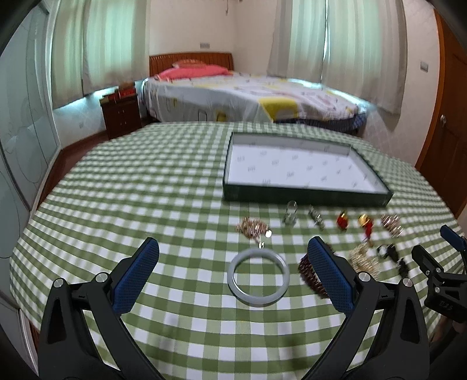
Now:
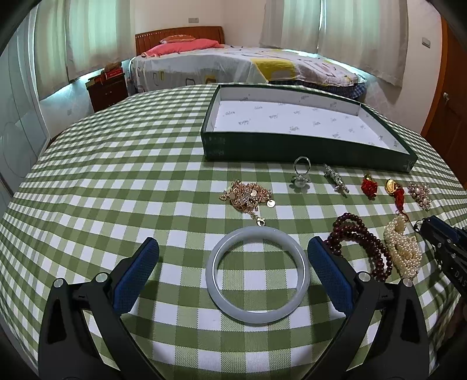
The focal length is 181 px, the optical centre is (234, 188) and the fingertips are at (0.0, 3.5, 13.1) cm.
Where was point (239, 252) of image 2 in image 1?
[247, 263]
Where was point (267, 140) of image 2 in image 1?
[268, 189]
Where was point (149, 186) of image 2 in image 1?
[184, 218]
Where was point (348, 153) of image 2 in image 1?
[329, 197]
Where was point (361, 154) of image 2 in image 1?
[340, 197]
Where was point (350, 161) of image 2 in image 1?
[331, 202]
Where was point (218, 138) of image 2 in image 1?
[234, 187]
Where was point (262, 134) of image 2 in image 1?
[265, 187]
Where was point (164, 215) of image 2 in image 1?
[197, 239]
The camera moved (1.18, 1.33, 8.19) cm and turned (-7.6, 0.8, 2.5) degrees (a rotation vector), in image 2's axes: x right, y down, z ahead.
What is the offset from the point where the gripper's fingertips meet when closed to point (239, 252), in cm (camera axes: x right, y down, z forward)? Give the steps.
Match in image 1: (247, 263)
Lens distortion: too large to triangulate
Estimated depth ≈ 12.2 cm
Right of the camera ≈ 0.4 cm
Down from the camera ≈ 4.5 cm
Offset = (right, down, depth) - fingertips = (0.4, 4.5, 12.2) - (0.0, 3.5, 13.1) = (0.4, 1.0, -0.9) cm
If I closed now, would that point be between the fingertips? yes
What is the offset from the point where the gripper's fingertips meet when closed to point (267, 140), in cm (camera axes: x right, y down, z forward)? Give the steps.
Match in image 1: (268, 189)
Lens distortion: too large to triangulate
Estimated depth ≈ 17.1 cm
Right of the camera ≈ 3.3 cm
Down from the camera ≈ -4.8 cm
Offset = (right, down, depth) - fingertips = (3.3, -4.8, 17.1) - (0.0, 3.5, 13.1) = (3.3, -8.3, 4.0) cm
If I closed now, would that point be between the fingertips? no
